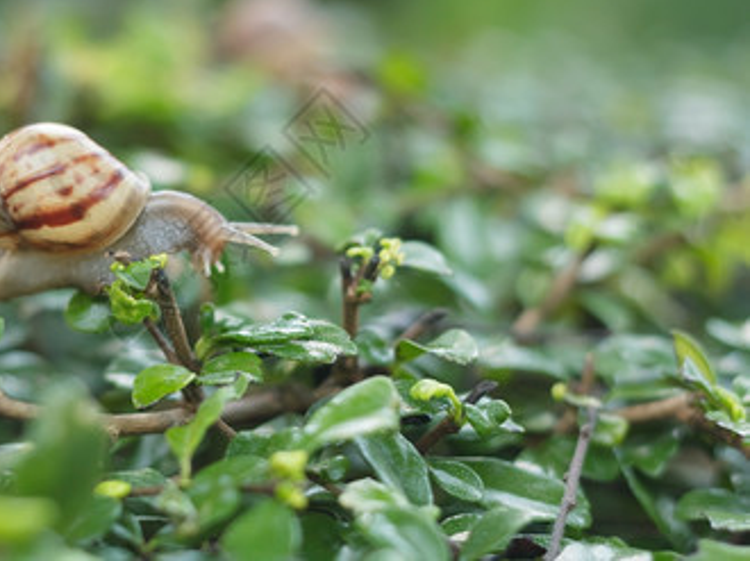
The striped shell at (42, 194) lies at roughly 0.252m from the camera.
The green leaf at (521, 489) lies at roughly 0.238m from the camera.
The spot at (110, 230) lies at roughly 0.255m from the camera.
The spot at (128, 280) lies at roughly 0.231m from the camera.
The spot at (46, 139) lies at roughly 0.254m from the camera.
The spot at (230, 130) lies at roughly 0.375m from the camera.
